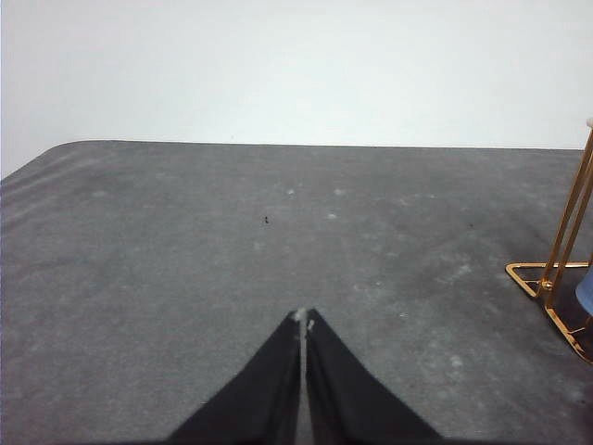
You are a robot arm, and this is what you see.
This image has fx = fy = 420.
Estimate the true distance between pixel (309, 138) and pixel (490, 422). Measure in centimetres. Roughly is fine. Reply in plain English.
The actual distance between pixel (309, 138) and pixel (490, 422) is close to 56 cm.
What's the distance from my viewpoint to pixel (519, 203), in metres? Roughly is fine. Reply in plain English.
Seen from the camera, pixel (519, 203) lies at a depth of 0.55 m.
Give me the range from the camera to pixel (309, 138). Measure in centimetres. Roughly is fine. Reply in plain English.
The camera sees pixel (309, 138) at a depth of 73 cm.
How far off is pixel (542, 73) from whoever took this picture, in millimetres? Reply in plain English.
The estimated depth of pixel (542, 73) from the camera is 686 mm.
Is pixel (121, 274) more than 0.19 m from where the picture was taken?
yes
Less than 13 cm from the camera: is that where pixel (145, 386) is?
no
